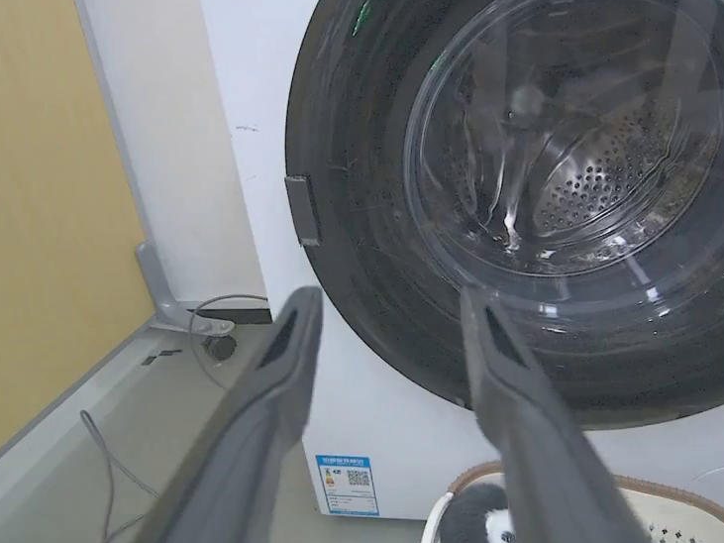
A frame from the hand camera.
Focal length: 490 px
(1) Which is the more distant of point x=622, y=469 and point x=444, y=131?
A: point x=622, y=469 B: point x=444, y=131
Solution: A
(2) Report the depth value at point x=143, y=322.
A: 359 cm B: 114 cm C: 64 cm D: 202 cm
Solution: B
(3) Point x=251, y=33 and point x=622, y=469: distance?
A: 58 cm B: 115 cm C: 228 cm
Solution: A
